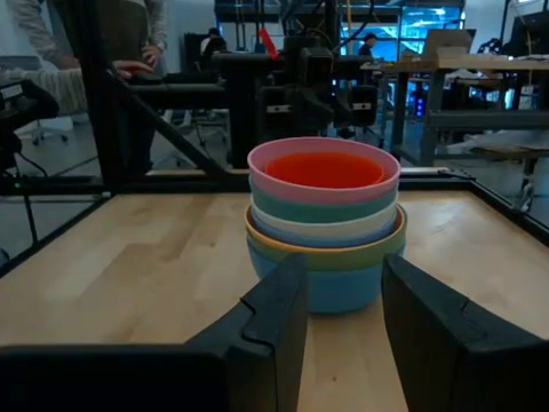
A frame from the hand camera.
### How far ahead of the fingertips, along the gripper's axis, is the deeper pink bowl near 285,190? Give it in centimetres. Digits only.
20.0

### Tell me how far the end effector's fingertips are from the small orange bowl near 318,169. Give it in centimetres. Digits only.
32.2

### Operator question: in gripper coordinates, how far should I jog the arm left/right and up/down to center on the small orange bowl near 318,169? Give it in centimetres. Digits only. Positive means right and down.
[0.4, 5.4]

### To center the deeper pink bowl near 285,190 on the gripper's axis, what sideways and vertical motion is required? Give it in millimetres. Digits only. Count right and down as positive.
[-28, 40]

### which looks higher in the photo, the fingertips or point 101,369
the fingertips

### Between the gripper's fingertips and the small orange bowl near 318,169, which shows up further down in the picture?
the gripper's fingertips

